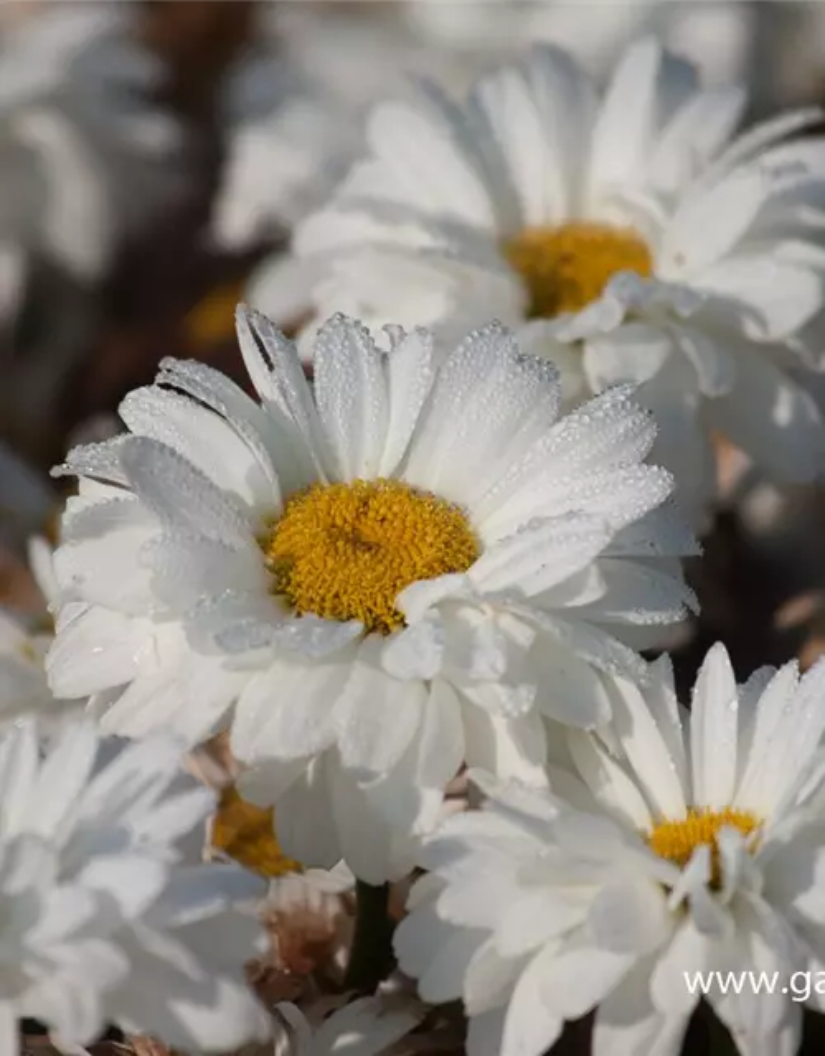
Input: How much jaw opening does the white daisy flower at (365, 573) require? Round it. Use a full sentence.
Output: In reality, the white daisy flower at (365, 573) is 7 centimetres wide.
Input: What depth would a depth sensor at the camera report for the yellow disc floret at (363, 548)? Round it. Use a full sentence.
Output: Looking through the camera, the yellow disc floret at (363, 548) is about 32 centimetres away.
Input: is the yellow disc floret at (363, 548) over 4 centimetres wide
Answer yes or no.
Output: no
